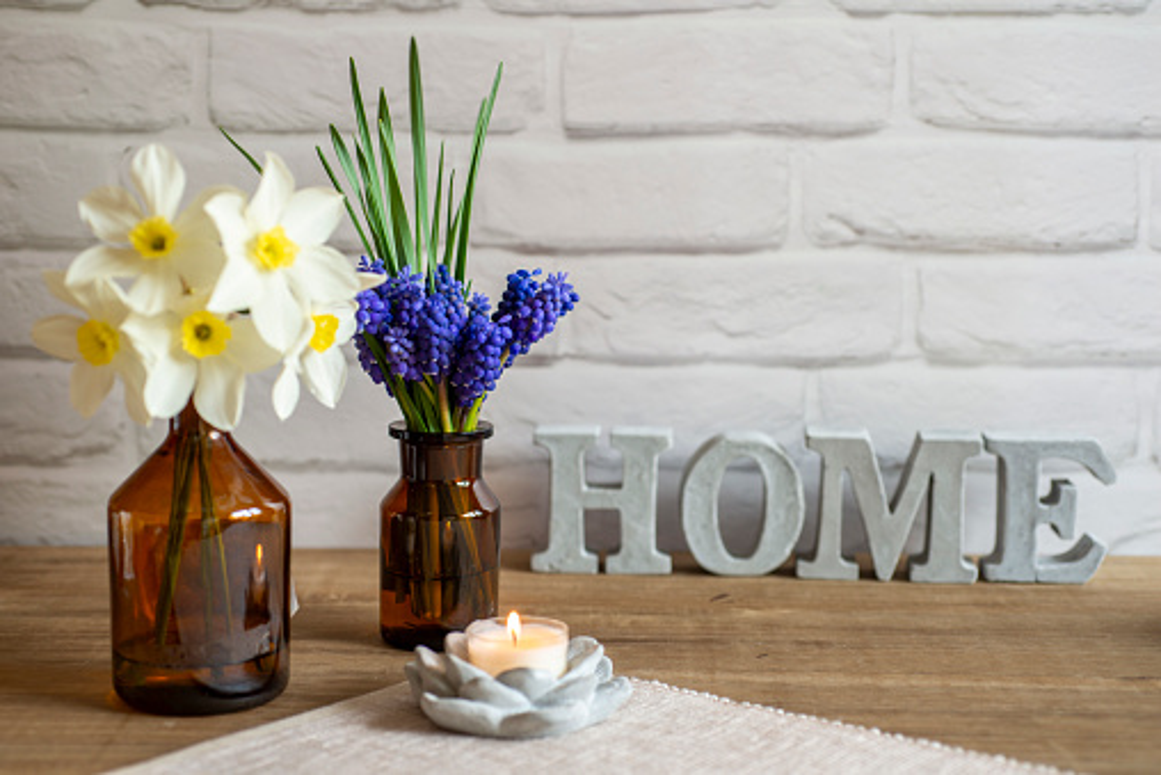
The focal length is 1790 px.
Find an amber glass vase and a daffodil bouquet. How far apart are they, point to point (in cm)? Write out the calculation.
Amber glass vase: at (199, 577), depth ≈ 71.0 cm
Daffodil bouquet: at (202, 318), depth ≈ 68.4 cm
Gap in the image plane ≈ 10.2 cm
Depth gap = 71.0 - 68.4 = 2.6 cm
Total distance = √(gap in the image plane² + depth gap²) = √(10.2² + 2.6²) = 10.5 cm
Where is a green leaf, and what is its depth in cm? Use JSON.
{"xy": [419, 149], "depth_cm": 81.3}
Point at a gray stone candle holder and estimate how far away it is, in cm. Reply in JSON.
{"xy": [515, 691], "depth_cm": 69.4}
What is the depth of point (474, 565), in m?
0.808
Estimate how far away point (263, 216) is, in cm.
68.7
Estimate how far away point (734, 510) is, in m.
1.014
